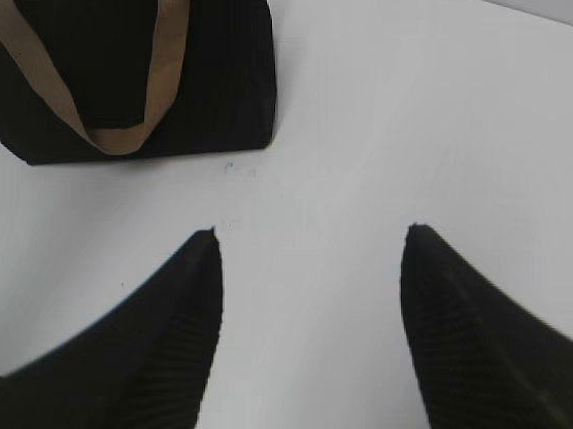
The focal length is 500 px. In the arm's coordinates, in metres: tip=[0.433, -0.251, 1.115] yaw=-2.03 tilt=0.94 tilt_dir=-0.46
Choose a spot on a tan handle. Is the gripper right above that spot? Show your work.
Tan handle: at (168, 54)
Going straight down, the gripper lands at: (306, 395)
Gap right in the picture ≈ -0.112 m
Gap up in the picture ≈ 0.244 m
Picture right, in the arm's axes = (cos(yaw), sin(yaw)) = (cos(-2.03), sin(-2.03)) = (-0.443, -0.896)
Picture up, in the arm's axes = (-sin(yaw), cos(yaw)) = (0.896, -0.443)
Move = gap right · picture right + gap up · picture up = -0.112 · (-0.443, -0.896) + 0.244 · (0.896, -0.443) = (0.268, -0.008) m
New position = tip + move = (0.433, -0.251) + (0.268, -0.008) = (0.701, -0.259) m
Length of the move = √(0.268² + (-0.008)²) = 0.268 m
Lined up (within 0.02 m)? 0.268 ≥ 0.02, so no
